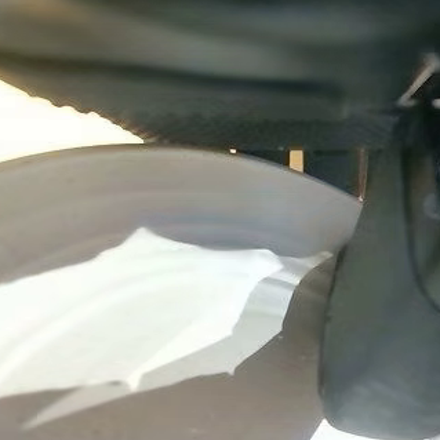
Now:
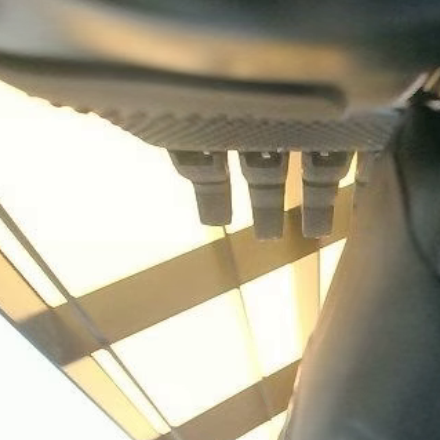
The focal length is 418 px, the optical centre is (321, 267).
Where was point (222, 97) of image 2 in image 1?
on the gripper
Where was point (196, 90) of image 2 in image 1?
on the gripper
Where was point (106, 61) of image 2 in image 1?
on the gripper
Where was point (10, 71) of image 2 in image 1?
on the gripper
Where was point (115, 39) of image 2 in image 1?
on the gripper
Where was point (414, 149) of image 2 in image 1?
on the gripper
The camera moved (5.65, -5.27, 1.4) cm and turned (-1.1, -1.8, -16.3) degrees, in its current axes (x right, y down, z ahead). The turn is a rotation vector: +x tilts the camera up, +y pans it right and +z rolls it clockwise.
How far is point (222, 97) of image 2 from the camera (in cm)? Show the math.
In image 1: it moves with the camera, so can't triangulate
Depth: about 6.0 cm
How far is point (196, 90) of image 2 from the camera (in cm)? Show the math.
In image 1: it moves with the camera, so can't triangulate
Depth: about 5.8 cm
